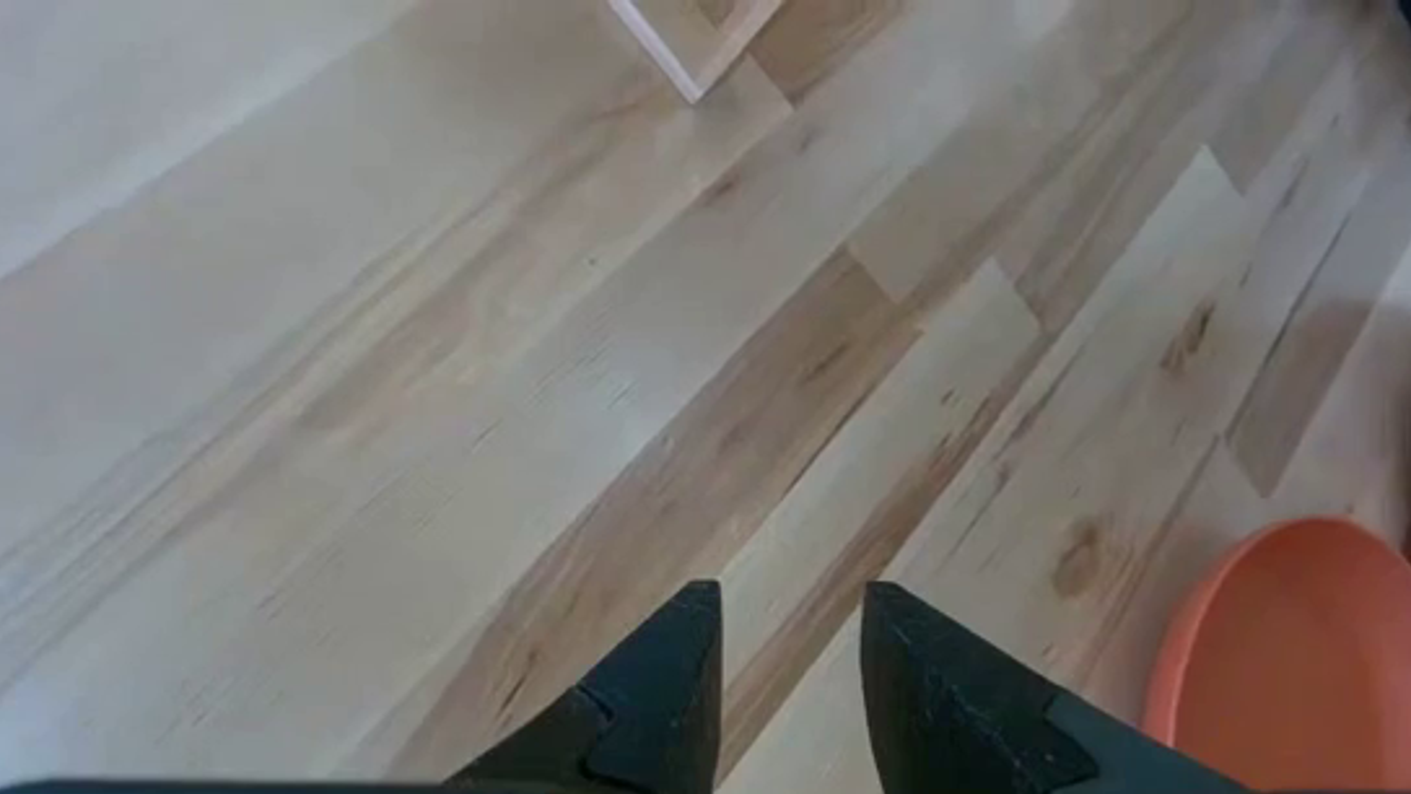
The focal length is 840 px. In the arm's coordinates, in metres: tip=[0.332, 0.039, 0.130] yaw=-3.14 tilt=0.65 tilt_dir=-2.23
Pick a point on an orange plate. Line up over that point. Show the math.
Orange plate: at (1305, 691)
Going straight down, the gripper lands at: (551, 611)
Offset right in the image: about 0.335 m
Offset up in the image: about -0.038 m
Image right, in the arm's axes = (cos(yaw), sin(yaw)) = (cos(-3.14), sin(-3.14)) = (-1.000, -0.002)
Image up, in the arm's axes = (-sin(yaw), cos(yaw)) = (0.002, -1.000)
Move = offset right * image right + offset up * image up = 0.335 * (-1.000, -0.002) + (-0.038) * (0.002, -1.000) = (-0.335, 0.037) m
Goal = tip + move = (0.332, 0.039) + (-0.335, 0.037) = (-0.003, 0.076) m
Length of the move = sqrt((-0.335)^2 + 0.037^2) = 0.337 m
Lined up before the move (within 0.02 m)? 0.337 >= 0.02, so no
